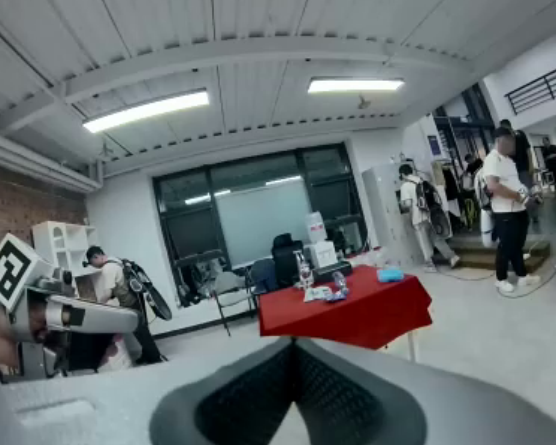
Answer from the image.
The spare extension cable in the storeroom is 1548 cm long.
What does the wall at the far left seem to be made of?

Brick

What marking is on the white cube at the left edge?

Black and white square fiducial-style marker

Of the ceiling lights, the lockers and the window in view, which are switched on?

Lights

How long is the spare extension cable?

1548 cm

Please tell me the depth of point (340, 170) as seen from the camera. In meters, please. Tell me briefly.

The picture puts point (340, 170) at a depth of 4.3 m.

